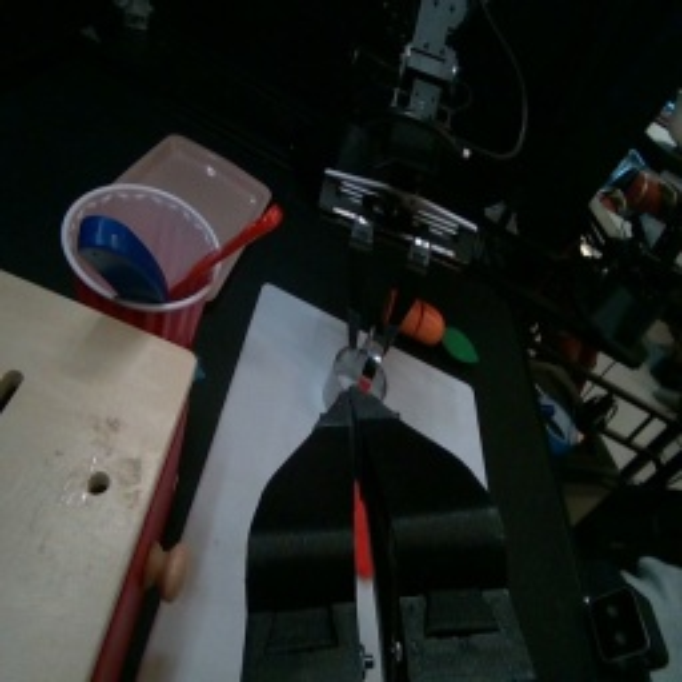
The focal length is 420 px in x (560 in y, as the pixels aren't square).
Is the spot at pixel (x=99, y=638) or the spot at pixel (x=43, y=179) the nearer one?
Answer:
spot at pixel (x=99, y=638)
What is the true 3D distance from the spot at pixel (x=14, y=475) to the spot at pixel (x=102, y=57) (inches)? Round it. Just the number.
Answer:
23
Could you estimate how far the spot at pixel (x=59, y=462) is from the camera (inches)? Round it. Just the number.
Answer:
7
